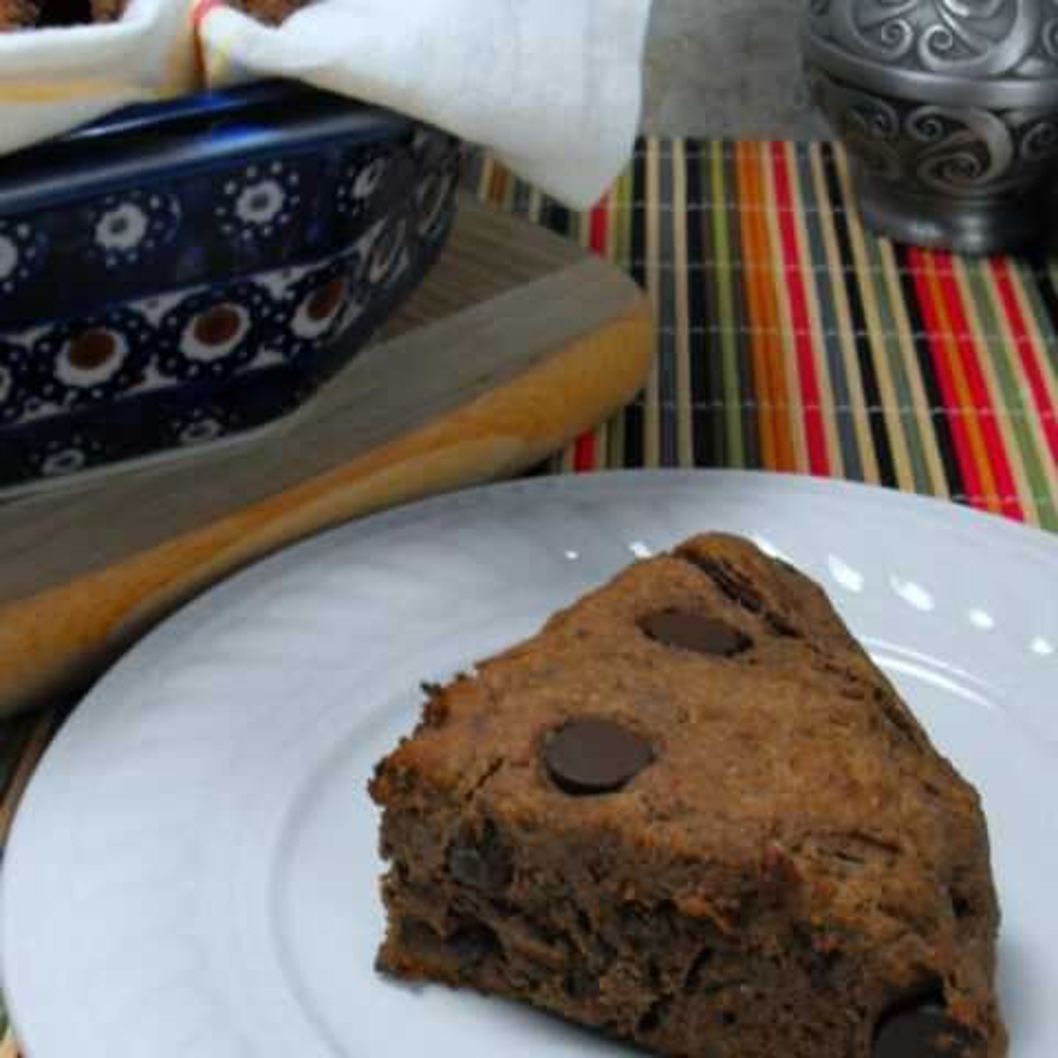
**Question:** How far is the chocolate chip at (693,633) from where the picture was taken?
**Answer:** 10.7 inches

**Question:** How long would the chocolate chip at (693,633) be if I held it up to a ruler?
**Answer:** 0.4 inches

